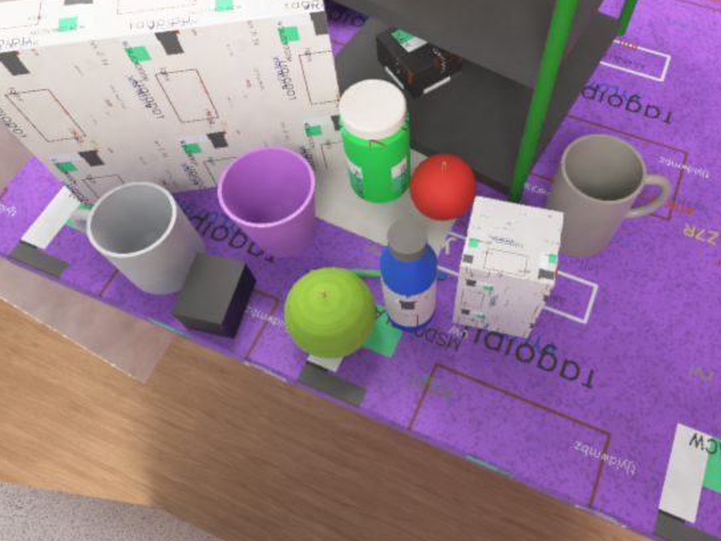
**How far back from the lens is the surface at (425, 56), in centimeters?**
About 61.7 centimeters

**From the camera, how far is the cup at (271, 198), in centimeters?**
About 59.6 centimeters

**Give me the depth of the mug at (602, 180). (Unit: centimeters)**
About 54.8 centimeters

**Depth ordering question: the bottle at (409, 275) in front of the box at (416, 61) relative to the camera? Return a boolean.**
True

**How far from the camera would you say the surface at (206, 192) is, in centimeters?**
About 63.2 centimeters

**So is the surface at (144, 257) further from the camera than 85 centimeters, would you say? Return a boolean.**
False

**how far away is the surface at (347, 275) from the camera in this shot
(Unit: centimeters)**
About 50.2 centimeters

